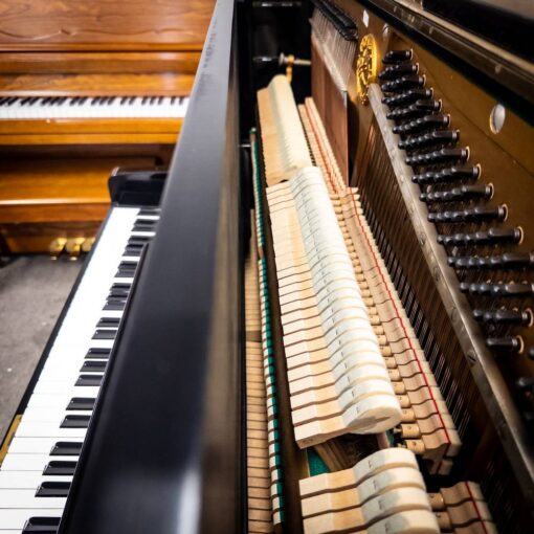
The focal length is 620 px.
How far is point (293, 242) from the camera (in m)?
1.01
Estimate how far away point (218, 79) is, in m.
0.84
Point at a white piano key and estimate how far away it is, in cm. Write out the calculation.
Pixel: (48, 431)
Edge pixels: (17, 430), (86, 432)
Size in pixels = √((86 − 17)² + (432 − 430)²) = 69 px
True size ≈ 11.0 cm
Distance from the camera = focal length × true size ÷ size in pixels = 620 × 11.0 ÷ 69 = 98.8 cm
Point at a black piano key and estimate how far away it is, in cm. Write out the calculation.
Pixel: (52, 489)
Edge pixels: (36, 491), (69, 487)
Size in pixels = √((69 − 36)² + (491 − 487)²) = 33 px
True size ≈ 5.0 cm
Distance from the camera = focal length × true size ÷ size in pixels = 620 × 5.0 ÷ 33 = 93.9 cm
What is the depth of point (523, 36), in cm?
64.6
